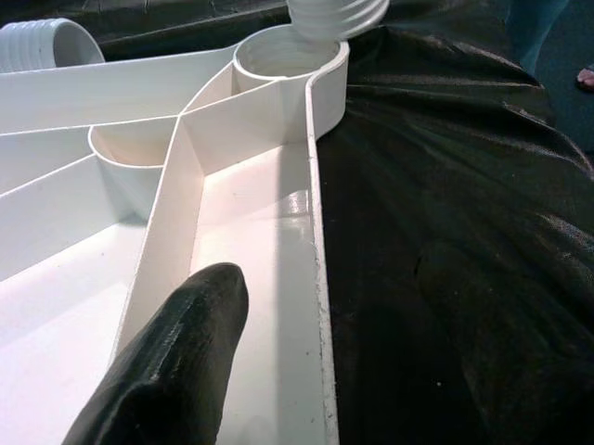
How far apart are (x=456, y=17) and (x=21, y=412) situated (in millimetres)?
305

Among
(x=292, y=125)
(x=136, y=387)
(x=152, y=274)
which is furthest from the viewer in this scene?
(x=292, y=125)

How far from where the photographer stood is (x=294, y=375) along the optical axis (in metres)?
0.115

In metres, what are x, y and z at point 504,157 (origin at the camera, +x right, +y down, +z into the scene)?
(0.094, -0.031, 0.174)

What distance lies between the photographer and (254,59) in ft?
0.726

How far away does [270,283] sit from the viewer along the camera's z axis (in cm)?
14.0

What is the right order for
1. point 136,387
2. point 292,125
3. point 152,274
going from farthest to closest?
1. point 292,125
2. point 152,274
3. point 136,387

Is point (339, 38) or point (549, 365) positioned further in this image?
point (339, 38)

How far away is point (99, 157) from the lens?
158 mm

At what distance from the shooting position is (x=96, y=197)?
0.555 ft

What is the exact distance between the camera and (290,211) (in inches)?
6.38

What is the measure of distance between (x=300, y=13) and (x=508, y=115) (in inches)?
4.67

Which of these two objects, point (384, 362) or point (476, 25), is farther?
point (476, 25)

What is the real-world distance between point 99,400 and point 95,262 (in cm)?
12.9

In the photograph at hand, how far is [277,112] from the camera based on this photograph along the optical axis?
0.184 metres

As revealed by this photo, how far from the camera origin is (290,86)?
0.178 meters

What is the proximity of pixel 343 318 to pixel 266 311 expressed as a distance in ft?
0.090

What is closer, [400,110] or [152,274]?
[152,274]

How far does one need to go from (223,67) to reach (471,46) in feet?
0.487

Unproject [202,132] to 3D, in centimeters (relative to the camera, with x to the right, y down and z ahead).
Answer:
(-4.7, -4.5, 18.1)

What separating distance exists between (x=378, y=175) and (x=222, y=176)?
7.5 cm

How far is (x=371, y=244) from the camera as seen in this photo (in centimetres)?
15.0

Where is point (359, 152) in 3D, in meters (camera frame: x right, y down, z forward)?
(0.029, -0.036, 0.189)
